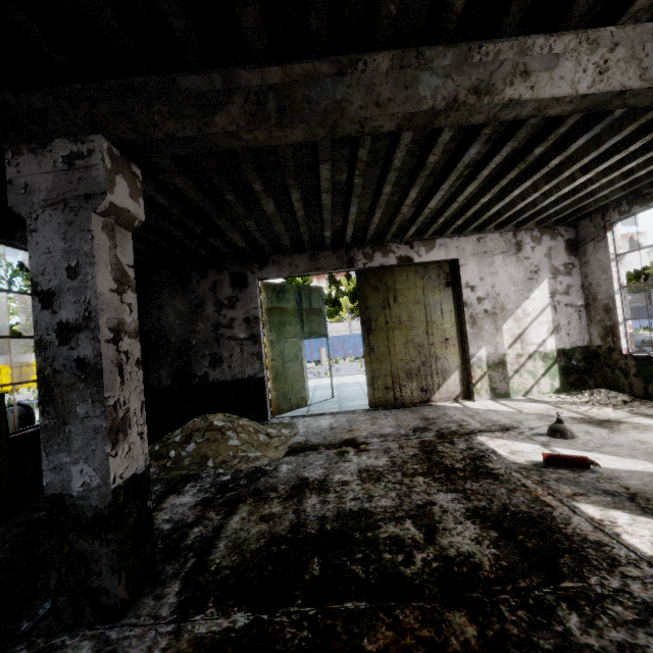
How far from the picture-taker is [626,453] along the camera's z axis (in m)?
4.70

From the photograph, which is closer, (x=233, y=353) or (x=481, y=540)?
(x=481, y=540)

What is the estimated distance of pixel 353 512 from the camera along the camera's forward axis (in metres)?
3.84

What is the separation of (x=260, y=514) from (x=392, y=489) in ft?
5.62

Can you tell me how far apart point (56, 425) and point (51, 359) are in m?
0.54

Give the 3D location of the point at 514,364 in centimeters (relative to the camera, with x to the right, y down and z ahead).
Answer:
(505, 103, 877)

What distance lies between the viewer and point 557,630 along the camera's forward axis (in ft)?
7.09

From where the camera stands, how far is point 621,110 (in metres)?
4.02

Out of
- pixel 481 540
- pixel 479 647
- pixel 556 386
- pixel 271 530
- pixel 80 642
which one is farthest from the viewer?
pixel 556 386

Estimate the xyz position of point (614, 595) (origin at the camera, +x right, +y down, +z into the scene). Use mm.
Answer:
(2105, 1964, 2385)

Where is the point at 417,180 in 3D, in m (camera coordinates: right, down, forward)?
(1.50, -2.40, 5.35)

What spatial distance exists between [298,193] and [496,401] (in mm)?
7144

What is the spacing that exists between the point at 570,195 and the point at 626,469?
543cm

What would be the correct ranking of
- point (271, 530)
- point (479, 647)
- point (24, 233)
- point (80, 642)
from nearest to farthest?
point (479, 647) < point (80, 642) < point (271, 530) < point (24, 233)

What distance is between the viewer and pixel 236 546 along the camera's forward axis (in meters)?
3.41

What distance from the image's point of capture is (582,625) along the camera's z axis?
2.17m

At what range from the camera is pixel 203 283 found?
8961 millimetres

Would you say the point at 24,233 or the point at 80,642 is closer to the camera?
the point at 80,642

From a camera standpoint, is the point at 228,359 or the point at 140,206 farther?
the point at 228,359

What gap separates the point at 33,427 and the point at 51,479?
4177mm

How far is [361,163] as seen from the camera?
467cm

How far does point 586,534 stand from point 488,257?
7.22 metres

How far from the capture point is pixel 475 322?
8820 millimetres
